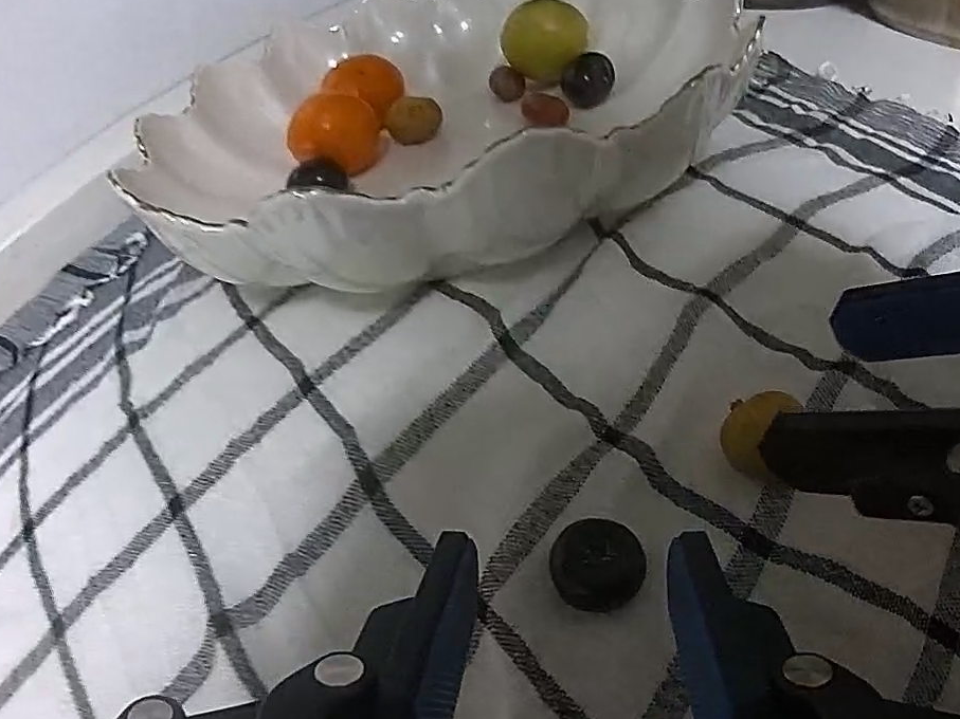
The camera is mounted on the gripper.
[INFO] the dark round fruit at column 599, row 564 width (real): 2 cm
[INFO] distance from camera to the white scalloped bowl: 16 cm
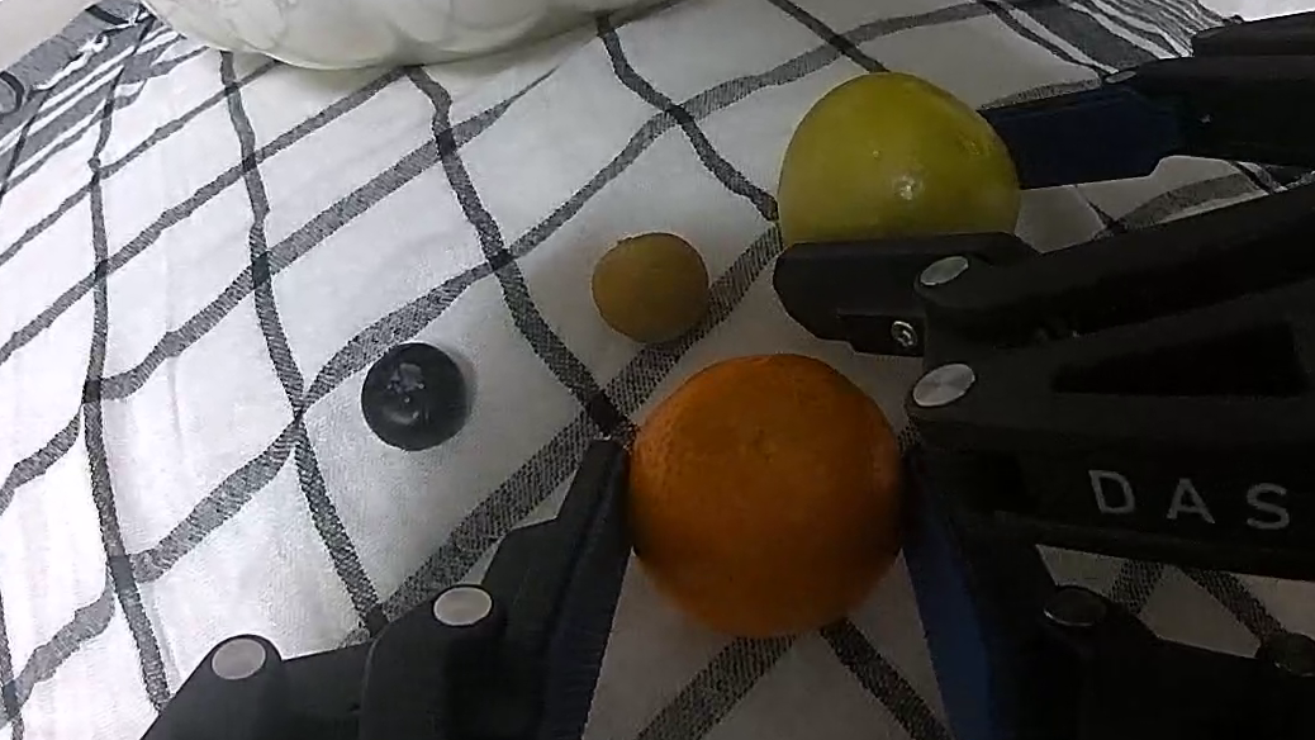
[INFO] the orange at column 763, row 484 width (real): 4 cm
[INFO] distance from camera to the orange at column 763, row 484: 10 cm
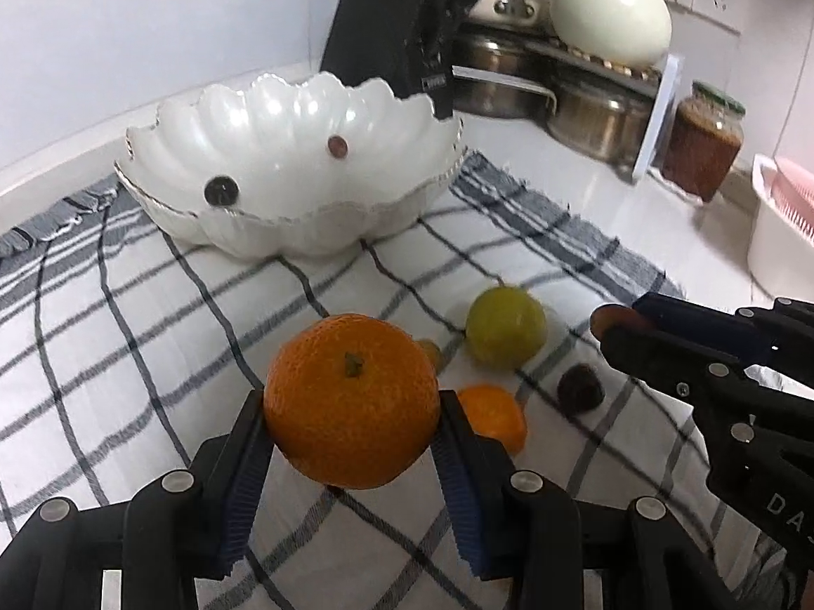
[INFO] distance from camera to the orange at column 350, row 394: 9 cm
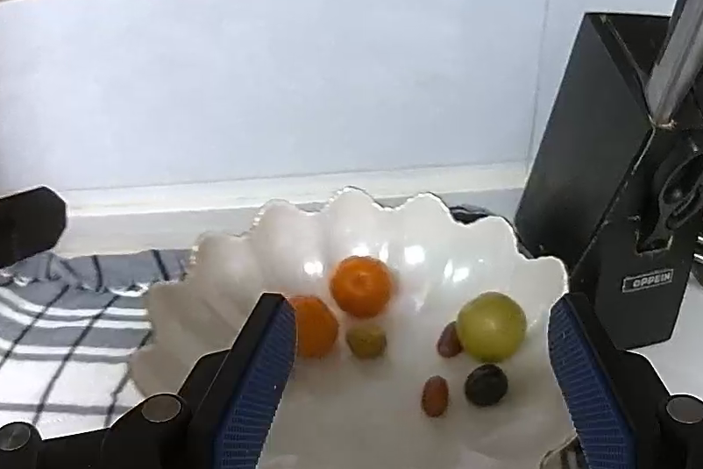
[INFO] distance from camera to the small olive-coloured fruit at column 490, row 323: 34 cm
